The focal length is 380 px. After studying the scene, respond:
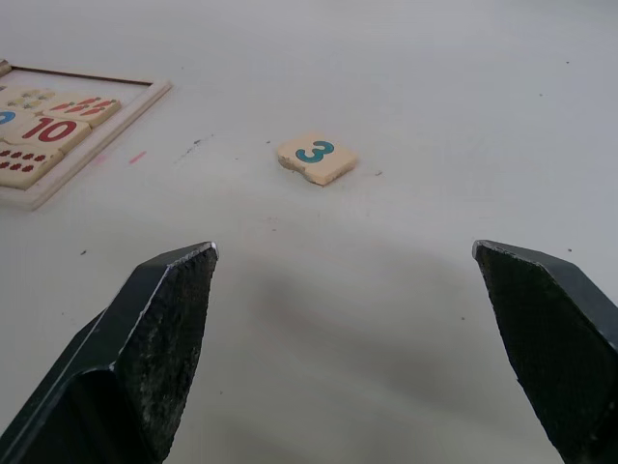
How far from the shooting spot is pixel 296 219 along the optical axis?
6.31 inches

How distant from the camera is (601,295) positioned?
0.07m

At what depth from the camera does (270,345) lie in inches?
4.59

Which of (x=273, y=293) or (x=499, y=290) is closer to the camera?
(x=499, y=290)

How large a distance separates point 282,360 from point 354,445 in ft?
0.10

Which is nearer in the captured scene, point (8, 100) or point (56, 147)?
point (56, 147)

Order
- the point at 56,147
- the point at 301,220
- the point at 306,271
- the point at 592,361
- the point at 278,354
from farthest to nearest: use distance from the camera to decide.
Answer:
the point at 56,147, the point at 301,220, the point at 306,271, the point at 278,354, the point at 592,361

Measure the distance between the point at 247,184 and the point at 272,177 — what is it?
0.041 feet

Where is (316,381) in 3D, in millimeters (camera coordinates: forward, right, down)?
(110, 2, 44)

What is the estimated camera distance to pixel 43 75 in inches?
10.41

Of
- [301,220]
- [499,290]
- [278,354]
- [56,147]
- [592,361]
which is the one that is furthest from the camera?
[56,147]

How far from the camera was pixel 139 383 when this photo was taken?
6.0 cm

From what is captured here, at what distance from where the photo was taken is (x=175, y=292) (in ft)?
0.24

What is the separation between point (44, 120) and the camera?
0.696 ft

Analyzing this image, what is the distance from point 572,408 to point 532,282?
0.02 meters

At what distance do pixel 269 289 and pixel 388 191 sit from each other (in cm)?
7.5

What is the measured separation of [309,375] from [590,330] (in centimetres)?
7.3

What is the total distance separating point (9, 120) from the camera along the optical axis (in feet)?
0.70

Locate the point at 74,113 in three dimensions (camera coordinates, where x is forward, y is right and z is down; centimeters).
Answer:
(21.8, -13.7, -6.8)

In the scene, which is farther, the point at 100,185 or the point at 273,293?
the point at 100,185

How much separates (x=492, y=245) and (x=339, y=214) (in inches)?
3.02

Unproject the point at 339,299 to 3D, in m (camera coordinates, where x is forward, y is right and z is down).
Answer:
(0.130, 0.010, 0.024)

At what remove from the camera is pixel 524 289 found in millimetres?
79
